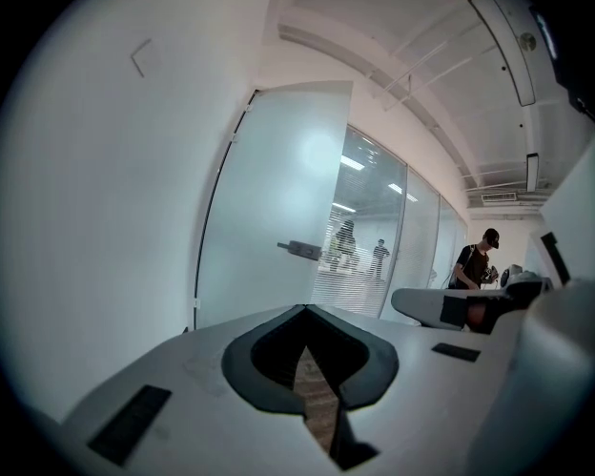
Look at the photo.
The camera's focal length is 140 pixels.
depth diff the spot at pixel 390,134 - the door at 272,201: 21.4 inches
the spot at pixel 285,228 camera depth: 32.1 inches
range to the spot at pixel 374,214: 55.1 inches
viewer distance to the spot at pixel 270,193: 33.8 inches
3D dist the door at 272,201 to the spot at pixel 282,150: 14.1 inches
